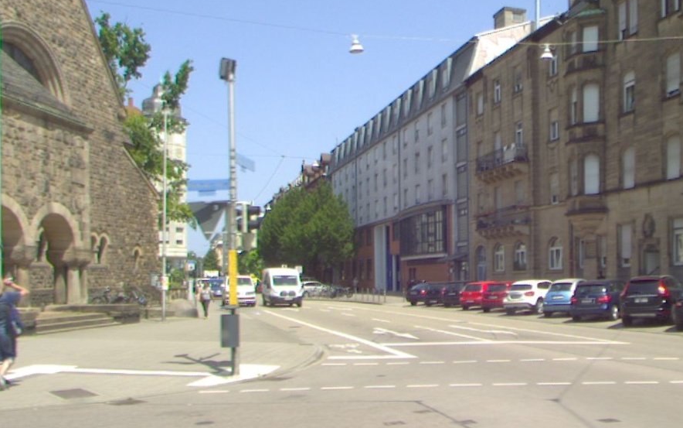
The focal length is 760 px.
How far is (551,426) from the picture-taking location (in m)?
8.21

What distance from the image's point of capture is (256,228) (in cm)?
1513

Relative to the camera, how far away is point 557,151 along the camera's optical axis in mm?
43141

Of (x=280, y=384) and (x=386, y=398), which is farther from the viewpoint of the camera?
(x=280, y=384)

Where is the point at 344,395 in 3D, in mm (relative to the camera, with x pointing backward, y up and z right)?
(-11684, -2697, 62)

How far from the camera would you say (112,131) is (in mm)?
45296

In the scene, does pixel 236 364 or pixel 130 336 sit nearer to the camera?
pixel 236 364

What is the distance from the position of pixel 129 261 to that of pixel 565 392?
1618 inches

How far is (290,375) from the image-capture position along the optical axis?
15.1 meters

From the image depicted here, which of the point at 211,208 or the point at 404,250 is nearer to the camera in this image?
the point at 211,208

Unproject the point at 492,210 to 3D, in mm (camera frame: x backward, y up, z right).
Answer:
(-48528, 263, 9801)

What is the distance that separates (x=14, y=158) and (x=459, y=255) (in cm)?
3962

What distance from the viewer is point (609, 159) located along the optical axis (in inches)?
1484

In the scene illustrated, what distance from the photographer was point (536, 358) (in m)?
16.1

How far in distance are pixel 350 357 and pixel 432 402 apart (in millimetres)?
7814

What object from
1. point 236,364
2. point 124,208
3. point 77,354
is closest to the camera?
point 236,364

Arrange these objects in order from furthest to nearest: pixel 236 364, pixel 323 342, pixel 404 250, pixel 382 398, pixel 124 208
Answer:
1. pixel 404 250
2. pixel 124 208
3. pixel 323 342
4. pixel 236 364
5. pixel 382 398

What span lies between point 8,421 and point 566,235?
3577cm

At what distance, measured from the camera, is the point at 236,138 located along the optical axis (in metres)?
15.4

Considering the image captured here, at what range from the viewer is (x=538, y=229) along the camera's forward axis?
4506cm

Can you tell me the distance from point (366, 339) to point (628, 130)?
20327 millimetres

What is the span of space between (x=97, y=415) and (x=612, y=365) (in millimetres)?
9217

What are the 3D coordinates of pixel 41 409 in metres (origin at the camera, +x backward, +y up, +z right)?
(-11.57, -2.75, -4.28)
